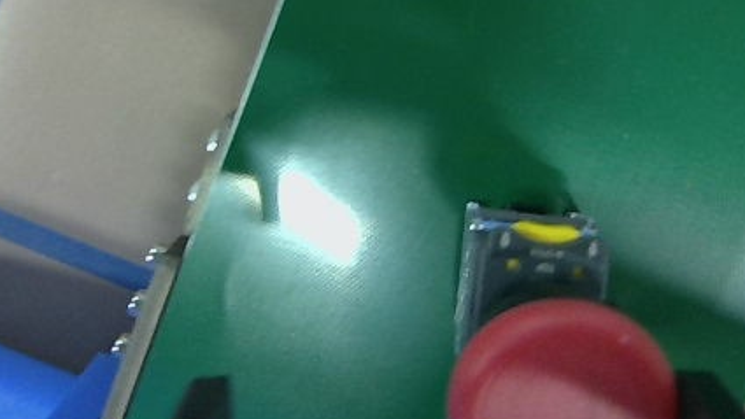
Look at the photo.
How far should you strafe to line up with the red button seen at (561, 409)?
Something like 2.0 cm right.
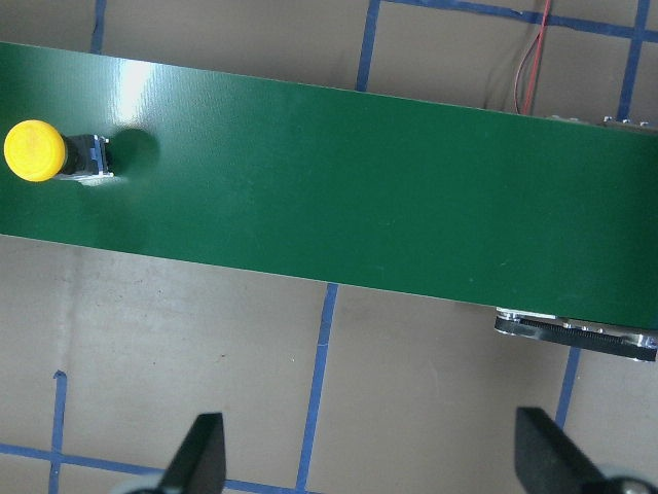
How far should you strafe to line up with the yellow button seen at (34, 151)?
Something like 20.5 cm left.
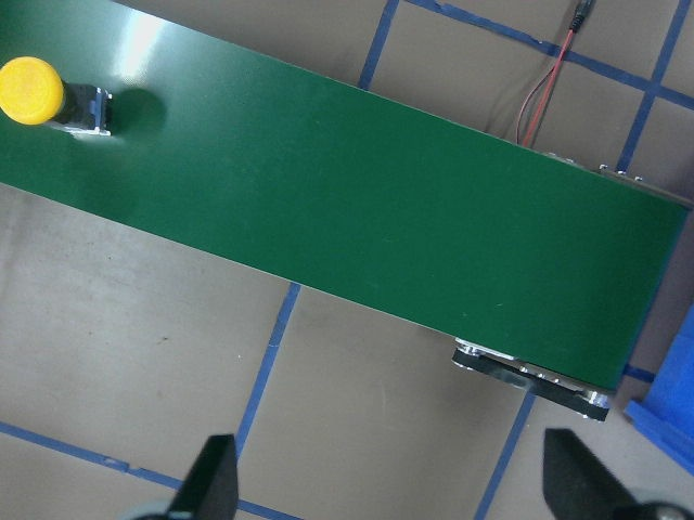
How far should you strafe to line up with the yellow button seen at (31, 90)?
Something like 20.0 cm left.
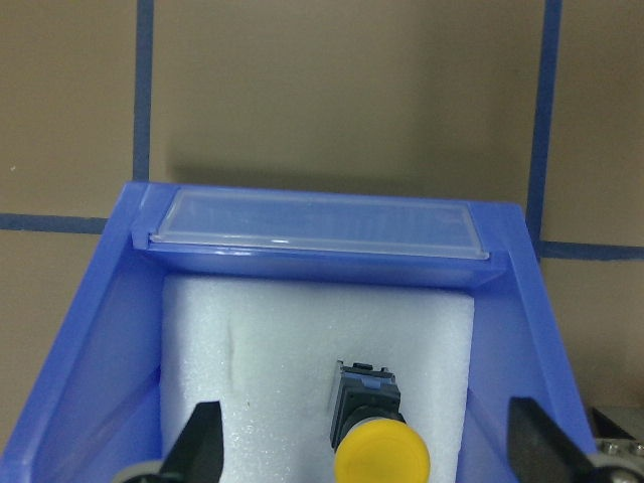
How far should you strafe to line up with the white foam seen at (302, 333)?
Something like 2.6 cm left.
